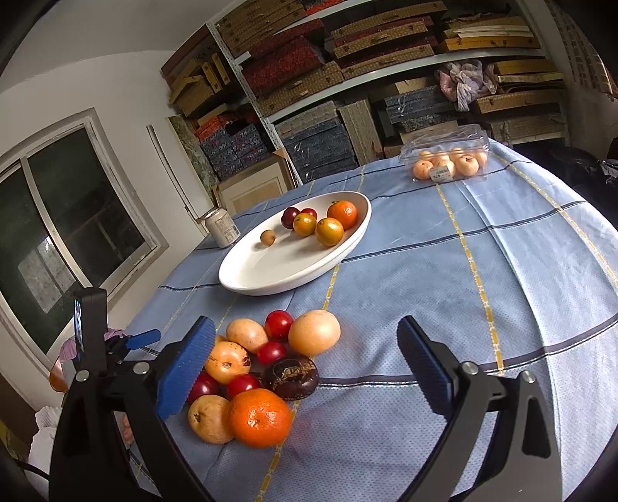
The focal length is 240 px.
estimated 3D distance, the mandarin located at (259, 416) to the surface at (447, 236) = 26.5cm
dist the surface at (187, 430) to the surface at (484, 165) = 57.6cm
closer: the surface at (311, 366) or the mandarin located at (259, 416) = the mandarin located at (259, 416)
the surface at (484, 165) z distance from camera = 31.3cm
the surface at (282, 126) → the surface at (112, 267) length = 138.7cm
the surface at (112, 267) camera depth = 111.0cm
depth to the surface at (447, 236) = 24.5cm
